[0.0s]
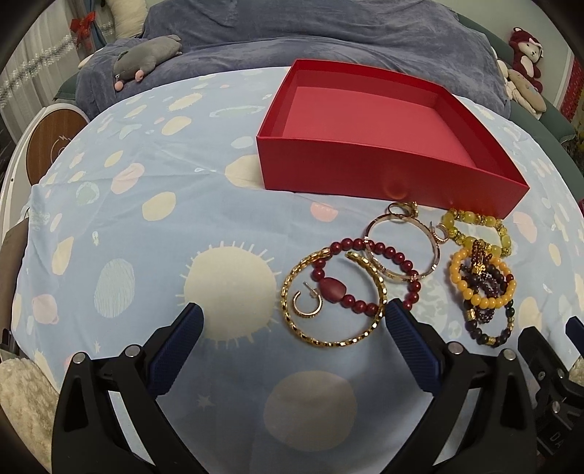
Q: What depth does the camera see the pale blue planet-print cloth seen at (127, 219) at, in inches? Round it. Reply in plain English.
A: That's 6 inches.
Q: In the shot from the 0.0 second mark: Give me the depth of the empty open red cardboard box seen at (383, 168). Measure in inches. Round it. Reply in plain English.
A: Roughly 5 inches.
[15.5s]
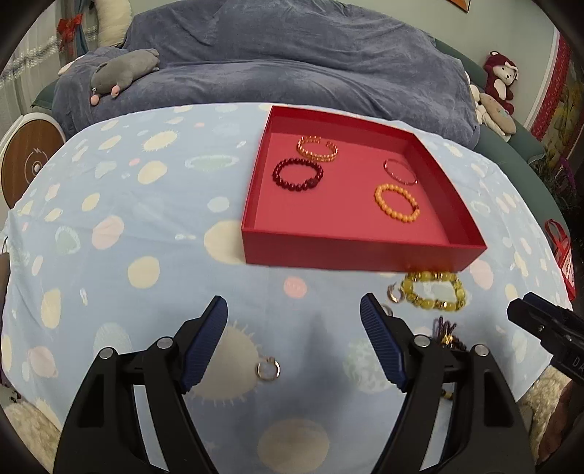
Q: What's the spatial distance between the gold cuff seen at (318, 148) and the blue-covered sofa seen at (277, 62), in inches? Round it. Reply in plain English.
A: Around 35 inches.
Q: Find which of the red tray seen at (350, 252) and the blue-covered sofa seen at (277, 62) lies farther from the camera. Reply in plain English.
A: It's the blue-covered sofa.
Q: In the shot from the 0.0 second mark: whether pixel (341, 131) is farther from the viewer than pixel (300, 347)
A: Yep.
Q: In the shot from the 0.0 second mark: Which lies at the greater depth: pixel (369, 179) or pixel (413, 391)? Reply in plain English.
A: Looks like pixel (369, 179).
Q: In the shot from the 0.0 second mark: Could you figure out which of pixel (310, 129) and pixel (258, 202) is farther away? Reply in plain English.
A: Pixel (310, 129) lies farther out.
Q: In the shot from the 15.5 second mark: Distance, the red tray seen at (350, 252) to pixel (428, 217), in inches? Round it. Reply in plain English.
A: approx 6 inches
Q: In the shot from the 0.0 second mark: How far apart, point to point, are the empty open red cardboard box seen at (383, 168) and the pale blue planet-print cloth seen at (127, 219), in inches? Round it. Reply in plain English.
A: Looks like 8 inches.
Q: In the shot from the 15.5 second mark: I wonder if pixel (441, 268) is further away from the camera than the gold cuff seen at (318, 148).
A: Nope.
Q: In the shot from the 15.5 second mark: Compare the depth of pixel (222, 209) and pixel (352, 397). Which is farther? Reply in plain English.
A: Pixel (222, 209) is further.
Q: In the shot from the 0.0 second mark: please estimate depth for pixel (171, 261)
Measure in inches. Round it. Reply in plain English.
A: Around 6 inches.
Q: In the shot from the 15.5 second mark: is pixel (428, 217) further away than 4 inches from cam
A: Yep.
